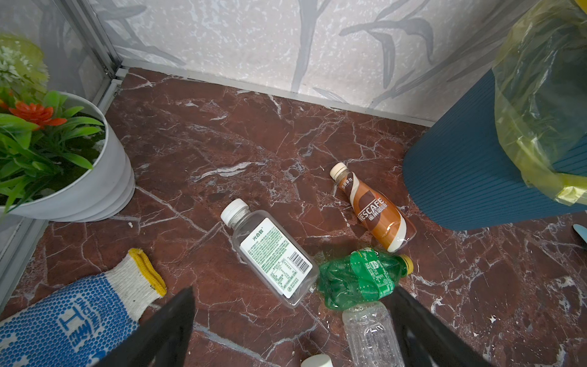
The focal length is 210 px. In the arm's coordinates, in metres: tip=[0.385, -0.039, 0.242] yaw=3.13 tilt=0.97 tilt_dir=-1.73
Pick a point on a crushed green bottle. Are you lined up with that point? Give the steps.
Crushed green bottle: at (359, 278)
Spot straight below the gripper: (256, 300)
Error right in the image ≈ 0.144 m
Error up in the image ≈ 0.025 m
Image right, in the arm's axes = (cos(yaw), sin(yaw)) = (cos(3.13), sin(3.13)) = (-1.000, 0.012)
Image up, in the arm's axes = (-sin(yaw), cos(yaw)) = (-0.012, -1.000)
Move = error right × image right + error up × image up = 0.144 × (-1.000, 0.012) + 0.025 × (-0.012, -1.000) = (-0.144, -0.023) m
Goal = tip + move = (0.385, -0.039) + (-0.144, -0.023) = (0.241, -0.062) m
Length of the move = √((-0.144)² + (-0.023)²) = 0.146 m
Lined up (within 0.02 m)? 0.146 ≥ 0.02, so no
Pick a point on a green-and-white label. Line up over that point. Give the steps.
Green-and-white label: at (272, 253)
Spot straight below the gripper: (256, 300)
Error right in the image ≈ 0.014 m
Error up in the image ≈ 0.054 m
Image right, in the arm's axes = (cos(yaw), sin(yaw)) = (cos(3.13), sin(3.13)) = (-1.000, 0.012)
Image up, in the arm's axes = (-sin(yaw), cos(yaw)) = (-0.012, -1.000)
Move = error right × image right + error up × image up = 0.014 × (-1.000, 0.012) + 0.054 × (-0.012, -1.000) = (-0.015, -0.054) m
Goal = tip + move = (0.385, -0.039) + (-0.015, -0.054) = (0.370, -0.093) m
Length of the move = √((-0.015)² + (-0.054)²) = 0.056 m
Lined up before the move (within 0.02 m)? 0.056 ≥ 0.02, so no
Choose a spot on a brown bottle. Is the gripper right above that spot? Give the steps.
Brown bottle: at (392, 228)
Spot straight below the gripper: (256, 300)
Error right in the image ≈ 0.199 m
Error up in the image ≈ 0.090 m
Image right, in the arm's axes = (cos(yaw), sin(yaw)) = (cos(3.13), sin(3.13)) = (-1.000, 0.012)
Image up, in the arm's axes = (-sin(yaw), cos(yaw)) = (-0.012, -1.000)
Move = error right × image right + error up × image up = 0.199 × (-1.000, 0.012) + 0.090 × (-0.012, -1.000) = (-0.200, -0.088) m
Goal = tip + move = (0.385, -0.039) + (-0.200, -0.088) = (0.185, -0.127) m
Length of the move = √((-0.200)² + (-0.088)²) = 0.219 m
Lined up (within 0.02 m)? 0.219 ≥ 0.02, so no
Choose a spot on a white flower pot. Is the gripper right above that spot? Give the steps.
White flower pot: at (98, 194)
Spot straight below the gripper: (256, 300)
Error right in the image ≈ -0.189 m
Error up in the image ≈ 0.102 m
Image right, in the arm's axes = (cos(yaw), sin(yaw)) = (cos(3.13), sin(3.13)) = (-1.000, 0.012)
Image up, in the arm's axes = (-sin(yaw), cos(yaw)) = (-0.012, -1.000)
Move = error right × image right + error up × image up = -0.189 × (-1.000, 0.012) + 0.102 × (-0.012, -1.000) = (0.188, -0.104) m
Goal = tip + move = (0.385, -0.039) + (0.188, -0.104) = (0.573, -0.143) m
Length of the move = √(0.188² + (-0.104)²) = 0.215 m
Lined up (within 0.02 m)? 0.215 ≥ 0.02, so no
